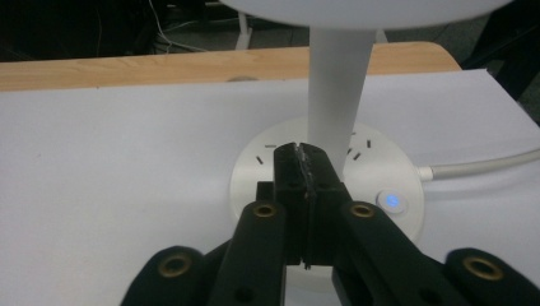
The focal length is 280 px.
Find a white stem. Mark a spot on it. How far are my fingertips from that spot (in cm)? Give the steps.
Where the fingertips would meet: pixel (291, 169), depth ≈ 11.2 cm
White stem: pixel (340, 47), depth ≈ 9.6 cm
Ahead = object depth - fingertip depth = 9.6 - 11.2 = -1.6 cm
Right of the fingertips ≈ 1.6 cm
Down from the fingertips ≈ -4.3 cm
Total distance = √(ahead² + right² + down²) = √((-1.6)² + 1.6² + (-4.3)²) = 4.9 cm
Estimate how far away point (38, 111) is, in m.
0.278
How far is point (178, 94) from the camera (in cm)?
28.3
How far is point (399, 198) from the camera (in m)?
0.158
